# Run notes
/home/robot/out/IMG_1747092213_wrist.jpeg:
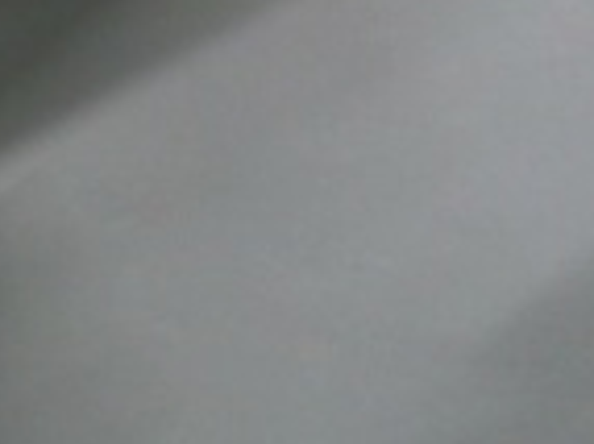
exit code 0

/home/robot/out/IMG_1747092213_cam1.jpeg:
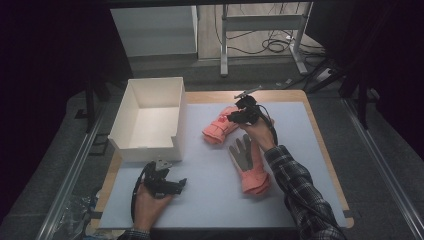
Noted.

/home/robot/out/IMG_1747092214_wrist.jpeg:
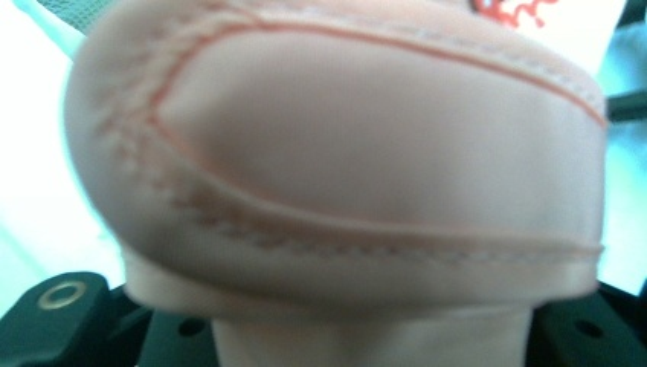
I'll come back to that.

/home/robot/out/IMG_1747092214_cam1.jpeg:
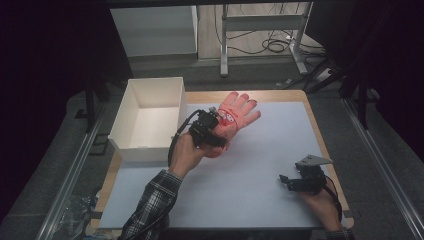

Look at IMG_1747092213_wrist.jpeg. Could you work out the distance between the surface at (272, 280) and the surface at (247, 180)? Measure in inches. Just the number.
0.5
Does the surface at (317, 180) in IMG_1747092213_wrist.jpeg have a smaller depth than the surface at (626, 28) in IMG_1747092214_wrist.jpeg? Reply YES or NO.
YES.
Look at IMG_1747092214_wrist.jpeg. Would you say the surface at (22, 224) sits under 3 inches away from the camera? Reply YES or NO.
NO.
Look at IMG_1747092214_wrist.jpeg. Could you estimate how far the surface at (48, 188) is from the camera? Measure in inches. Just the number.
8.3
